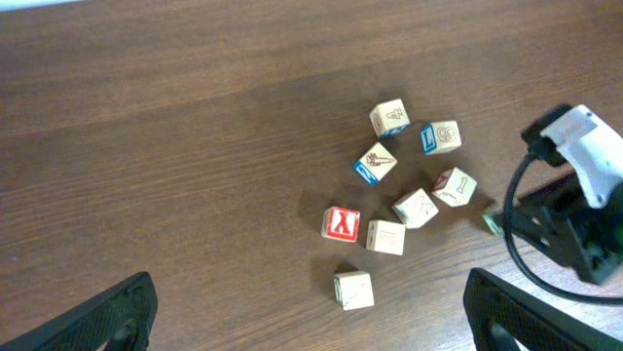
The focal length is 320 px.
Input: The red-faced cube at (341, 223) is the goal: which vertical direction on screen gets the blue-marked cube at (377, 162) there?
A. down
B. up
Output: A
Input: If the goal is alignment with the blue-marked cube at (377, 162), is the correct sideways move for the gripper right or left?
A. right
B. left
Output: A
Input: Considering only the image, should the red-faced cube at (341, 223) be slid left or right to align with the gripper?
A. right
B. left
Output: B
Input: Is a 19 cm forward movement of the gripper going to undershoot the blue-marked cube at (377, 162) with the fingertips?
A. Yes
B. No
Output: A
